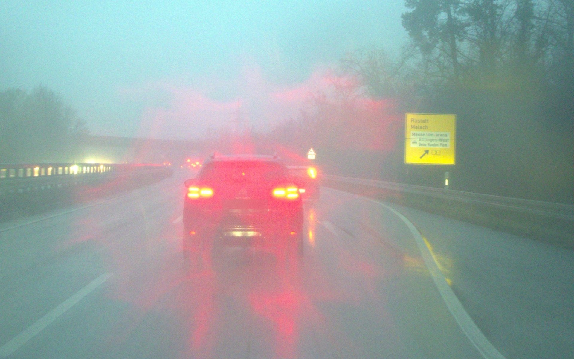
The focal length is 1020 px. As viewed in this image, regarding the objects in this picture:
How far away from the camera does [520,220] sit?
146 ft

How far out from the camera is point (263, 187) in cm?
1405

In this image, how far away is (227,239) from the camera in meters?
14.1

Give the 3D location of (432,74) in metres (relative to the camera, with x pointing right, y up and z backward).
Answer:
(6.47, 4.44, -44.97)

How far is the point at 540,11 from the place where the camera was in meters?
43.9

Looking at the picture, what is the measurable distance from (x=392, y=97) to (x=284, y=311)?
1254 inches

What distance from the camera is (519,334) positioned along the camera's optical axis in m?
44.1

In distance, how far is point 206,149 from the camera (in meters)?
14.2

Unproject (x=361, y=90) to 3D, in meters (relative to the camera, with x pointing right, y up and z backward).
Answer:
(3.39, 3.75, -45.16)

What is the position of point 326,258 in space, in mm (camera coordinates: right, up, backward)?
(578, -1126, -14141)

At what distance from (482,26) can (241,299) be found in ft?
108

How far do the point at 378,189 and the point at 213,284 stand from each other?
31.6 meters

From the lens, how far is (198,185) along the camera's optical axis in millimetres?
14349

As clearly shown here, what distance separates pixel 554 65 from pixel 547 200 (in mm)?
5810

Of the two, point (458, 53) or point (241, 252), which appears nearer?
point (241, 252)

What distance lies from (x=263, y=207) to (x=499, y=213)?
3213 cm

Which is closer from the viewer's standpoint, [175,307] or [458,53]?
[175,307]

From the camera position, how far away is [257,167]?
14107 millimetres

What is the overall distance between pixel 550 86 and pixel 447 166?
18.3 ft

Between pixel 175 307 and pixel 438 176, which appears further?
pixel 438 176

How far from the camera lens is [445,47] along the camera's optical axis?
44.8 m
